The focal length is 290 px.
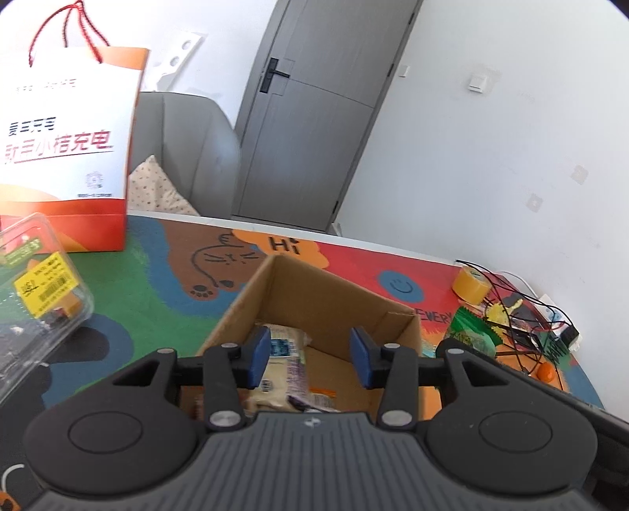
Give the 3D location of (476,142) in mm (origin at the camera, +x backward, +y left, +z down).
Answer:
(-961, -660, -484)

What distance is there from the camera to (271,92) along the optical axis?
1.507 metres

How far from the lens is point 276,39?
1.308 meters

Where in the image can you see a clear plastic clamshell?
(35, 299)

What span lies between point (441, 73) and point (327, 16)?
2.486 ft

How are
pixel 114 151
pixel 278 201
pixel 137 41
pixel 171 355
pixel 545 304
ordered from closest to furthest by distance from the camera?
pixel 171 355 < pixel 114 151 < pixel 545 304 < pixel 137 41 < pixel 278 201

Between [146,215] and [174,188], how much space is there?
1.239ft

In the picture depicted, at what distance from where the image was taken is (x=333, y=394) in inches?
10.50

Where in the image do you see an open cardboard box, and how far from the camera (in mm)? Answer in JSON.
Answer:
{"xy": [334, 299], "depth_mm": 274}

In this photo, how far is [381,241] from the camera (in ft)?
5.076

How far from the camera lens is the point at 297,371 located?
0.718 ft

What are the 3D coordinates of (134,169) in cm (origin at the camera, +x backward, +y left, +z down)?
(-64.3, 46.7, -24.9)

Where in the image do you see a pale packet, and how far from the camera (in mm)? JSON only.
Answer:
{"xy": [283, 366], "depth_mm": 223}

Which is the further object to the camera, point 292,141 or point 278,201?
point 278,201

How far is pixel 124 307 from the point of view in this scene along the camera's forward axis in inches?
10.58

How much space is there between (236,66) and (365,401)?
1740 millimetres

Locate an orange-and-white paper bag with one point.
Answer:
[67, 157]

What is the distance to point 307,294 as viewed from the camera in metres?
0.278

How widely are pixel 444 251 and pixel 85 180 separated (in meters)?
1.168

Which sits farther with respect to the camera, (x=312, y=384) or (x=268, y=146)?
(x=268, y=146)

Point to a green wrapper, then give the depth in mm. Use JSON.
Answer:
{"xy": [472, 330], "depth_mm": 154}

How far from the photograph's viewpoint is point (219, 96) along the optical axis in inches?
57.02
